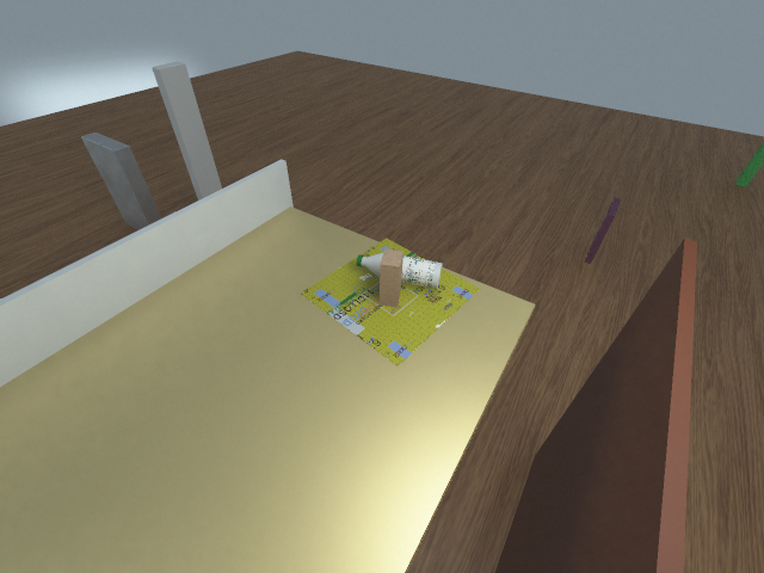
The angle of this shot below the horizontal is 43°.
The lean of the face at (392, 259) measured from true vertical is 88°.
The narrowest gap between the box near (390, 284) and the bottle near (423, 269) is 1.5cm.
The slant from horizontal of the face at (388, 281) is 90°.
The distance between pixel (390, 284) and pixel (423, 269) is 11.0cm.
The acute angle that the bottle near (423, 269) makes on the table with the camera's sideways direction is 16°.
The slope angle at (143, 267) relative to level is 90°.
